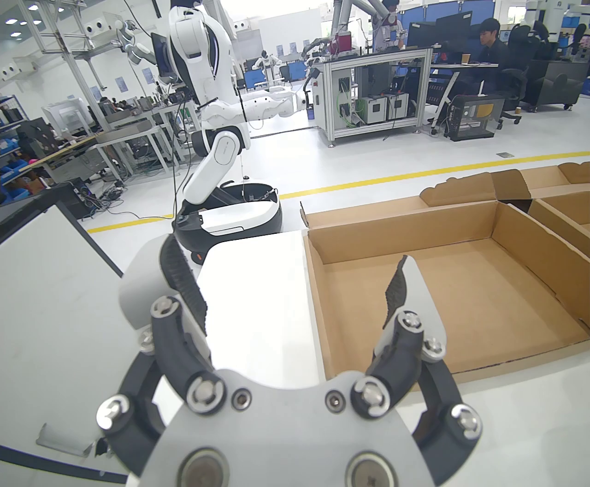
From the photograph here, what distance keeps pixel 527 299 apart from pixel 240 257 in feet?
1.452

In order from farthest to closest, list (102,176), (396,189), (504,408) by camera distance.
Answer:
(102,176) > (396,189) > (504,408)

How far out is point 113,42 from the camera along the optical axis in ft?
10.474

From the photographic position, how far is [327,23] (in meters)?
3.924

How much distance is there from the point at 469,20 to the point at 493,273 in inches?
120.06

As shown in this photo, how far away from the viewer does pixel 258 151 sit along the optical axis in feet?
10.404

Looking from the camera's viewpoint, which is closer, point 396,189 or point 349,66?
point 396,189

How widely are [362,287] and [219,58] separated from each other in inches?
45.10

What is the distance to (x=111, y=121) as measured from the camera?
3170 mm

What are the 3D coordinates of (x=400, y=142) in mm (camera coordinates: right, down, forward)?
(1363, -1257, 2611)

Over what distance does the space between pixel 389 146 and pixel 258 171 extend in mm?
1573

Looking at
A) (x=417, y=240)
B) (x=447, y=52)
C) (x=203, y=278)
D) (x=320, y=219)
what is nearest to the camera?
(x=417, y=240)

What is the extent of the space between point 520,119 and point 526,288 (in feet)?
13.241

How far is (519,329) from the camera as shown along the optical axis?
0.239m

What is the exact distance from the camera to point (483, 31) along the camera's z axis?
2083 mm

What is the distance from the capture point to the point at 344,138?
3012 millimetres

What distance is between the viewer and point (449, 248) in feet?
1.171

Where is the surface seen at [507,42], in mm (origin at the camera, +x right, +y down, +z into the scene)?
(2506, -2333, 2131)

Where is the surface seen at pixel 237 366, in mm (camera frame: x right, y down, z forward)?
(-65, 156, 282)

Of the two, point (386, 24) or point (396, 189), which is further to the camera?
point (386, 24)

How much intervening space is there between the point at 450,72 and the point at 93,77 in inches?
229.81

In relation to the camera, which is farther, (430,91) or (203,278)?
(430,91)

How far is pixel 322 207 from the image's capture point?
1853mm
